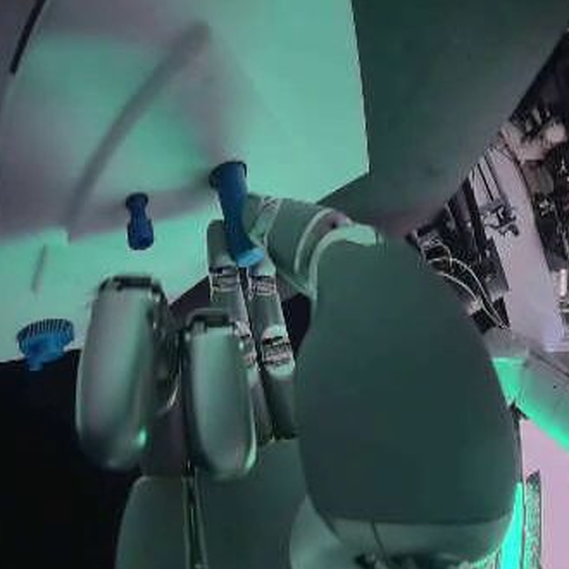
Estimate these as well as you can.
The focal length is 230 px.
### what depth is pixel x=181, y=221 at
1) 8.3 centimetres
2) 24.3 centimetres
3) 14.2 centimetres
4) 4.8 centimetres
3

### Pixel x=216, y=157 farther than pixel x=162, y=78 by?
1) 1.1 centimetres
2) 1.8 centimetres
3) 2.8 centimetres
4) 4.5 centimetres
4

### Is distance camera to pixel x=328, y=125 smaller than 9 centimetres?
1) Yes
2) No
2

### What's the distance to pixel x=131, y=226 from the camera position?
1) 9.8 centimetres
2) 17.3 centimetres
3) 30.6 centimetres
1

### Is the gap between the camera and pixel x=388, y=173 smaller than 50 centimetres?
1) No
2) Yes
2

